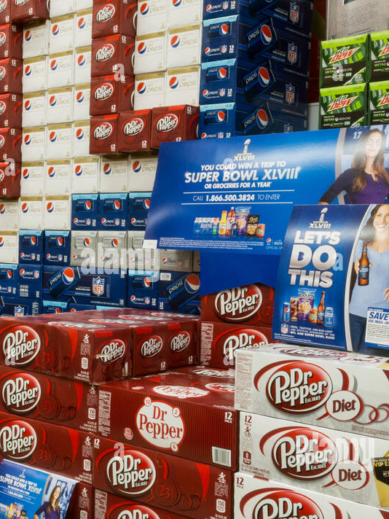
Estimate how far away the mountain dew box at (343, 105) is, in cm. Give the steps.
Edge pixels: (319, 105), (366, 105)
True size ≈ 18.1 cm
Size in the image = 366 - 319 = 47 px
Focal length ≈ 720 px
Distance = focal length · true size / size in the image = 720 · 18.1 / 47 = 277.3 cm
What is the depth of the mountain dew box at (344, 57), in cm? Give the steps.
Edge pixels: (344, 37), (344, 85)
True size ≈ 18.5 cm
Size in the image = 85 - 37 = 48 px
Distance = focal length · true size / size in the image = 720 · 18.5 / 48 = 277.5 cm
